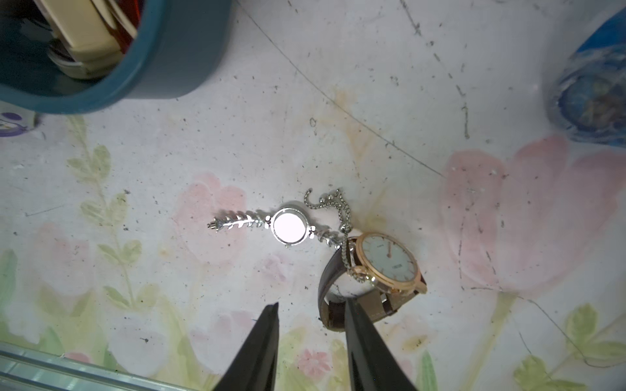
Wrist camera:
- distance from camera to the blurred blue watch seen at <290, 226> (centimeters)?
- 14.7 centimeters
- I need the actual distance from the storage box seen at <175, 58> to the blurred blue watch seen at <290, 226>, not the on-screen one. Report lengths in centimeters.
- 10.2 centimeters
- What depth does the camera see the point at <258, 348> at (centimeters)?
- 6.9 centimeters
- Could you estimate how much farther the brown-strap watch seen at <387, 262> is from the camera than the storage box seen at <175, 58> (centimeters)?
- 3.8 centimeters
- Which is more close to camera, the point at <512, 278> or the point at <405, 101>?
- the point at <405, 101>
- depth check: the point at <94, 204> beyond the point at <148, 340>?
- no
